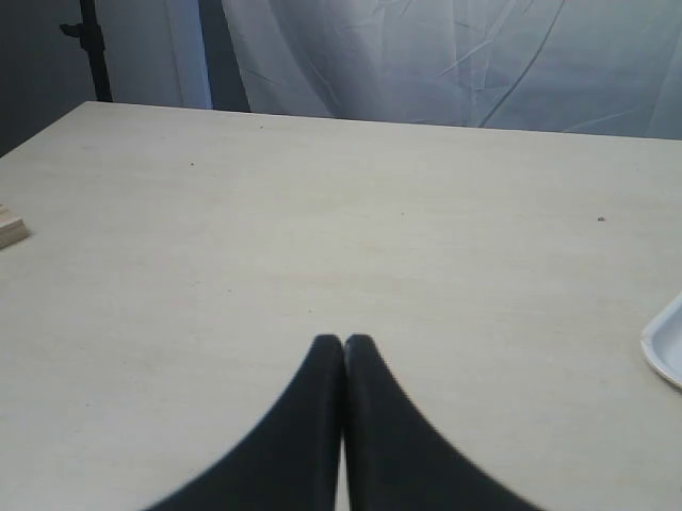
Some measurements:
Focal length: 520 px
how much deeper in the frame is the spot at pixel (26, 158) than the spot at pixel (101, 225)
No need to be exact. -> 9 cm farther.
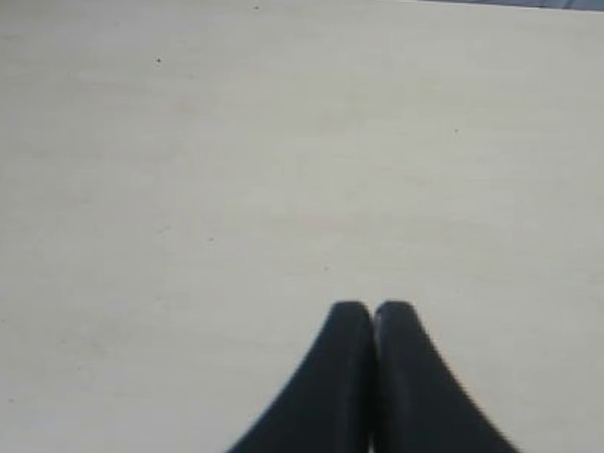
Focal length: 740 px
how much deeper in the frame is the spot at pixel (549, 402) than the spot at pixel (317, 431)
No need to be exact. -> 22 cm farther.
